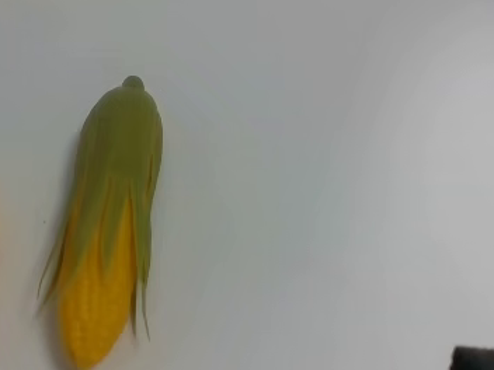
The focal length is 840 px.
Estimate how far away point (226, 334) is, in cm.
43.8
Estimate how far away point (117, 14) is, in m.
0.61
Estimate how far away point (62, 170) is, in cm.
51.3
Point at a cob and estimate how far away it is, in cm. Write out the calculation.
Location: (100, 255)
Endpoints: (63, 220), (150, 227)
Apparent size = √((150 − 63)² + (227 − 220)²) = 87 px
Real size ≈ 4.6 cm
Depth = focal length × real size / apparent size = 840 × 4.6 / 87 = 44.4 cm
